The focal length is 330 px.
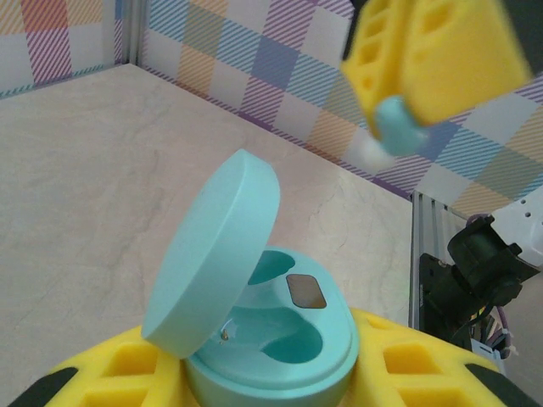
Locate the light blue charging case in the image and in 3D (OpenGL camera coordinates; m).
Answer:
(280, 340), at (0.003, -0.029, -0.071)

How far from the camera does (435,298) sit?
46.3 cm

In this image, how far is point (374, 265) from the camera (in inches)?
20.17

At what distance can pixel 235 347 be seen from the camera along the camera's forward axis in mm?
65

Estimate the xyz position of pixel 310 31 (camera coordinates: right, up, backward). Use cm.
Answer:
(8.7, 34.0, -65.0)

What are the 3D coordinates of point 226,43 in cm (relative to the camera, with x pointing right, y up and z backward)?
(-8.6, 35.1, -72.1)

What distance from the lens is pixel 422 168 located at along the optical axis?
0.709 meters

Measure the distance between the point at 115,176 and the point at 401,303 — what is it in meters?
0.449

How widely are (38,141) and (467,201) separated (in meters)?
0.804

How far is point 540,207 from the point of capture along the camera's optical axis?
0.356 metres

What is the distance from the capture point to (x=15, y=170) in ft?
1.416

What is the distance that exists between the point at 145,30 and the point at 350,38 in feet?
2.567

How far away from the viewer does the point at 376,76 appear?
117 millimetres

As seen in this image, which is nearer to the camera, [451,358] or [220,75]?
[451,358]

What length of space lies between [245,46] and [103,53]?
318 mm

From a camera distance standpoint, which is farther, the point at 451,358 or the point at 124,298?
the point at 124,298

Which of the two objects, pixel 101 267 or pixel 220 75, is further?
pixel 220 75

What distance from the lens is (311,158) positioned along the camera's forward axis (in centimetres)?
70.1
